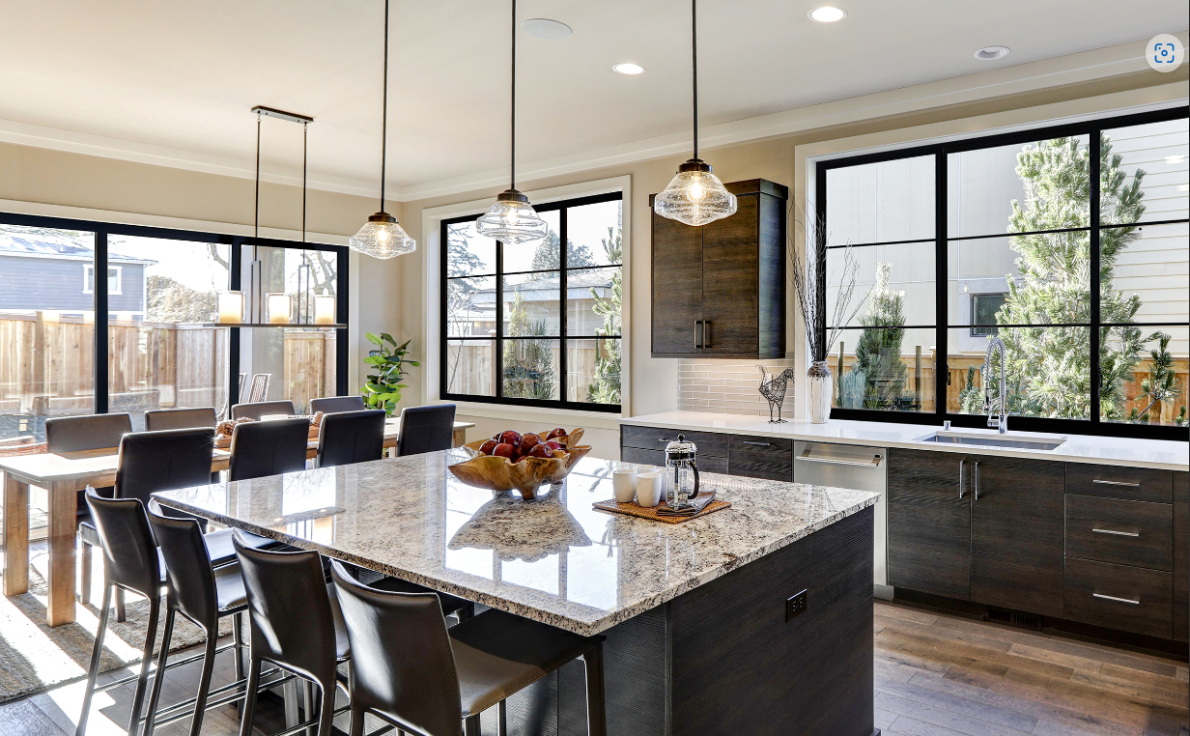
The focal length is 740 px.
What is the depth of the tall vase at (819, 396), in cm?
430.5
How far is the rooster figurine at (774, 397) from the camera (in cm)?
446.9
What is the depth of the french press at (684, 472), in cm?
207.3
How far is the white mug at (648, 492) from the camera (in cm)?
208.8
